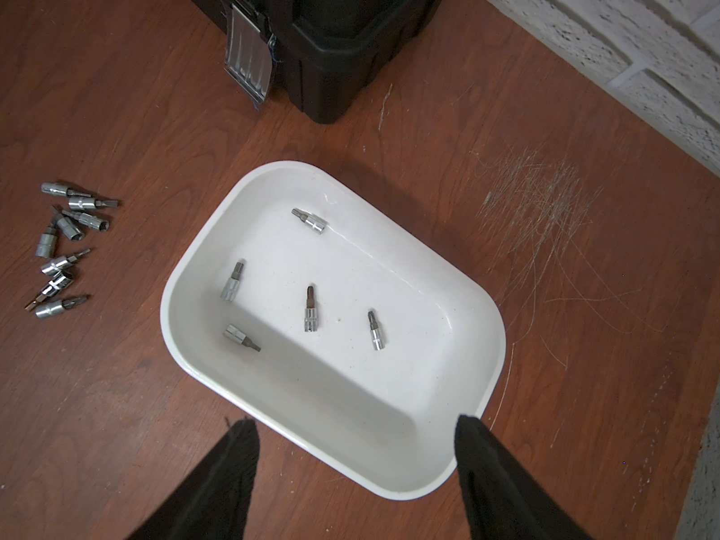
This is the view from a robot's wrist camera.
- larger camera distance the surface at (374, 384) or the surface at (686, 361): The surface at (686, 361).
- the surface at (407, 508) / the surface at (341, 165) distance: 31.4 cm.
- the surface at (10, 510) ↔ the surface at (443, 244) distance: 41.6 cm.
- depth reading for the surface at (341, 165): 30.3 cm.
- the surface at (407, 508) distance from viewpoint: 28.8 cm.
